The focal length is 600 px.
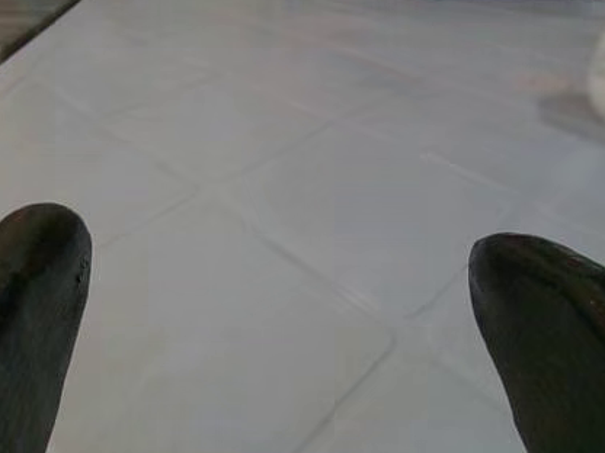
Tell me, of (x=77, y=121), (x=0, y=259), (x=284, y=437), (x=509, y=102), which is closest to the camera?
(x=0, y=259)

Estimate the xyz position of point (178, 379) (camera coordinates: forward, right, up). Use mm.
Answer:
(175, -38, -47)

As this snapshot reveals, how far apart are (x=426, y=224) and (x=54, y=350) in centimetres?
19.6

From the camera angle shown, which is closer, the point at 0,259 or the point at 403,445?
the point at 0,259

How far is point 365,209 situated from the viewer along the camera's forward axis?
10.30 inches

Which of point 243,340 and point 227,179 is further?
point 227,179

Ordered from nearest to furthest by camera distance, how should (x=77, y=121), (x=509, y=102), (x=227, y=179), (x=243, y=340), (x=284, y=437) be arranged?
(x=284, y=437), (x=243, y=340), (x=227, y=179), (x=77, y=121), (x=509, y=102)

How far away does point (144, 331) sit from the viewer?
0.624 feet

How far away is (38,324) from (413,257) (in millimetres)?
178

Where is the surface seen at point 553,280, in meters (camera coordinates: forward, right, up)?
(0.082, 0.034, -0.007)

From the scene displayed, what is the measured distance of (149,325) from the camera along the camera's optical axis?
0.192m

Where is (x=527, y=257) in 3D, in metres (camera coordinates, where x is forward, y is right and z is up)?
(0.090, 0.033, -0.005)

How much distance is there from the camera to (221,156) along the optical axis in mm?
298

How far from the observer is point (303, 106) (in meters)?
0.357

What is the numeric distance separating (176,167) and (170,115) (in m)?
0.065

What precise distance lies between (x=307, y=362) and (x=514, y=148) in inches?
7.67

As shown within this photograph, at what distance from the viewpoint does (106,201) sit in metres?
0.256

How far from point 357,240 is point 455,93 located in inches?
7.36

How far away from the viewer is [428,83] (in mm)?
398

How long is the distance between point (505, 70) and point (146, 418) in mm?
364

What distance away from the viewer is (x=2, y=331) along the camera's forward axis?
6.3 cm

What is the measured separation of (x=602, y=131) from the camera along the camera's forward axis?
1.129ft
